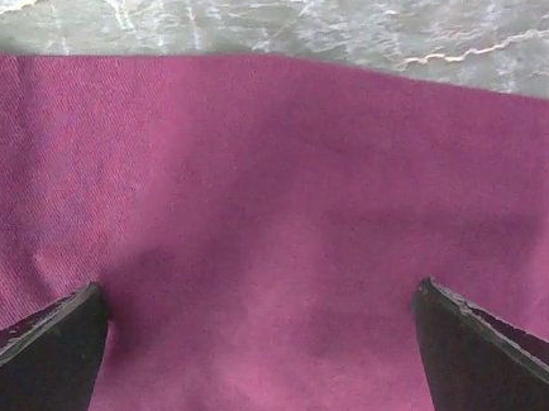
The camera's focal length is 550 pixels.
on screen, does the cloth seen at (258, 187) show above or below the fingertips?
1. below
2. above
2
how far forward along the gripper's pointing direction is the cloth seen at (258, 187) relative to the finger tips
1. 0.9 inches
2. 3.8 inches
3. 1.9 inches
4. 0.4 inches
1
